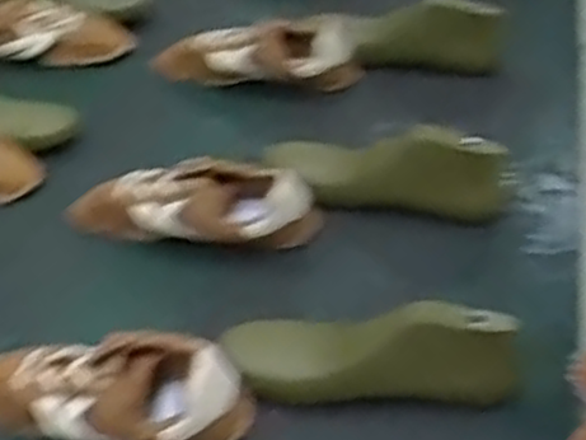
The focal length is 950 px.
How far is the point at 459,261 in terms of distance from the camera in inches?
35.69

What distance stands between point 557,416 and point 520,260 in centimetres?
20.0

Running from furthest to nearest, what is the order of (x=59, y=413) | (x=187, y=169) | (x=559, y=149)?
(x=559, y=149) > (x=187, y=169) > (x=59, y=413)

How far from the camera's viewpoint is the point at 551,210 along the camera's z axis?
0.985 metres

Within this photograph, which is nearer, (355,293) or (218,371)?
(218,371)

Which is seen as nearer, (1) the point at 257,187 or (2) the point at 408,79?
(1) the point at 257,187

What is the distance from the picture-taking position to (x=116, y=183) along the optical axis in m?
0.929

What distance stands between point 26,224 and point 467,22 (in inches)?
21.39

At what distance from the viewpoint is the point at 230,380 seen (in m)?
0.731

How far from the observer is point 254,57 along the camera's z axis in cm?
109.1

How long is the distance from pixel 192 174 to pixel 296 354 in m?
0.224

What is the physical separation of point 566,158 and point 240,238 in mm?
392

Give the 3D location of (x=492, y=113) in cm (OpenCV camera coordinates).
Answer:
(22.7, -12.1, 109.2)

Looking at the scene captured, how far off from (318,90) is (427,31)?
0.147 m

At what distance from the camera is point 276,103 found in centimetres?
111.6

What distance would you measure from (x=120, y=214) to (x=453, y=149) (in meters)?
0.322

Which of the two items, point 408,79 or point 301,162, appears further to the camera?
point 408,79

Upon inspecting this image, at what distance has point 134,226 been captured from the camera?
2.975ft

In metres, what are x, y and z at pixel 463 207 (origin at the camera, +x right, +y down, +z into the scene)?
(0.167, -0.012, 0.939)

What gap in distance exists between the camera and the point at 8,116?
1.065 metres

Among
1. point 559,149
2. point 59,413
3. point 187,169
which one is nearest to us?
point 59,413

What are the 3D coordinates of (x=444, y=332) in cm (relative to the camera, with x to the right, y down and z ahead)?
(11.5, 8.6, 72.9)

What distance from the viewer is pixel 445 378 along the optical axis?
73.7cm
